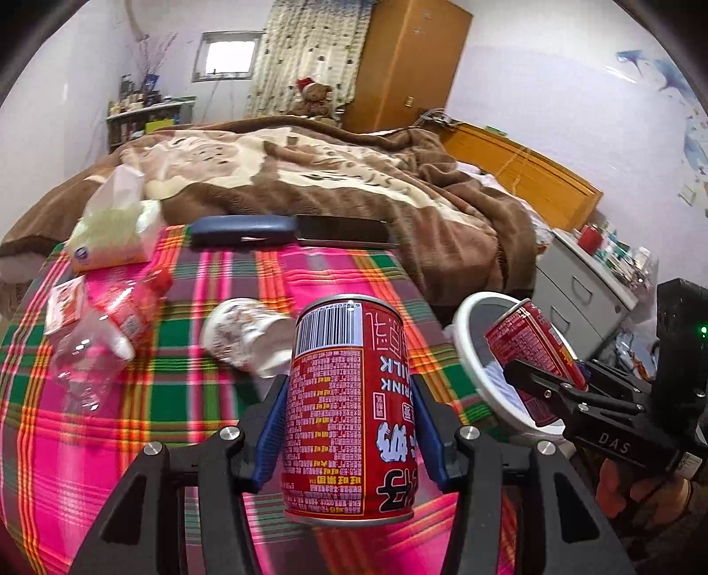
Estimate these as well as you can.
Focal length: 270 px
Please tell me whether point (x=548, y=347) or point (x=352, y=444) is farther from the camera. Point (x=548, y=347)
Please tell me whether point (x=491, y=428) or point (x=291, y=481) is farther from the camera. Point (x=491, y=428)
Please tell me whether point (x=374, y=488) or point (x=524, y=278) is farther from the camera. Point (x=524, y=278)
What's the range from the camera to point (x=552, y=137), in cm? 93.8 cm
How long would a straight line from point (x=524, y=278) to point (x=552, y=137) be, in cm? 95.9 cm
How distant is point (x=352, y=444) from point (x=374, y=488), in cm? 1.7 cm
